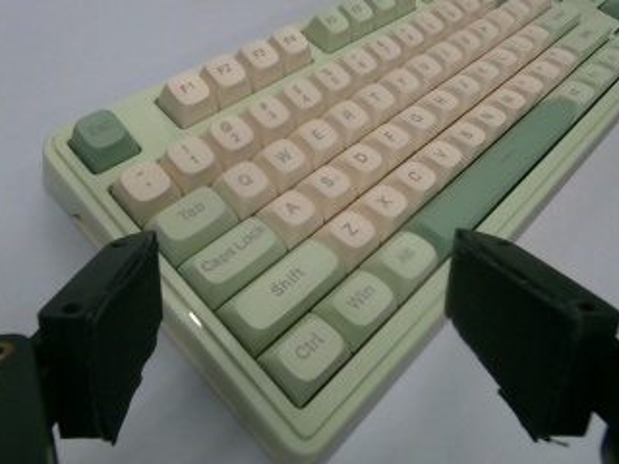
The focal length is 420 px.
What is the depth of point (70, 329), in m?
0.065
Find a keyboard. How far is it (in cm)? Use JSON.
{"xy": [389, 126], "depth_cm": 17.3}
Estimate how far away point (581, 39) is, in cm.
22.8
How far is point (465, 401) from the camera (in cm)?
14.1
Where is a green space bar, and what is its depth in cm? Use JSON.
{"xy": [465, 202], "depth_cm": 15.6}
